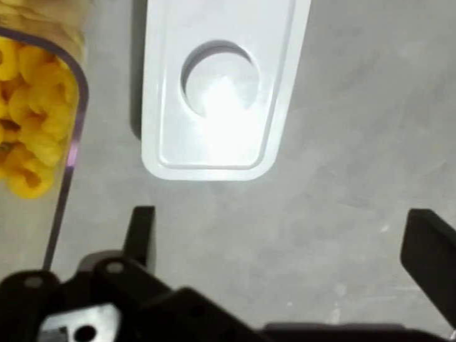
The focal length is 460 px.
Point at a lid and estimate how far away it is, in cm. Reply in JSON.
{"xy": [229, 2], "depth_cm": 32.0}
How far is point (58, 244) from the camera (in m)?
0.426
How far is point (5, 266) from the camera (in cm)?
43.3
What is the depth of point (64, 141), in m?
0.286
